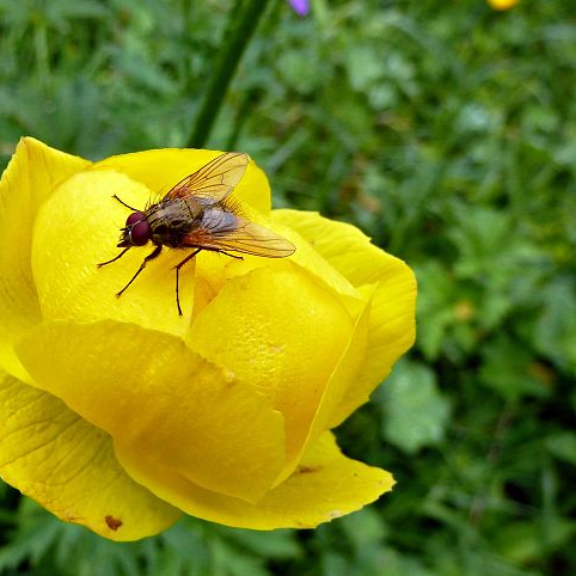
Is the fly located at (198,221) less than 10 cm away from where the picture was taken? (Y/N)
Y.

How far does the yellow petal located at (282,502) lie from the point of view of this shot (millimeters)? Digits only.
83

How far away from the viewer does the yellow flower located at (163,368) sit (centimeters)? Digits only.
7.5

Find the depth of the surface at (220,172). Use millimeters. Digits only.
83

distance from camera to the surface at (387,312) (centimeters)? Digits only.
8.4

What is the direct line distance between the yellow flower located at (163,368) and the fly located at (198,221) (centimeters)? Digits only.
1.1

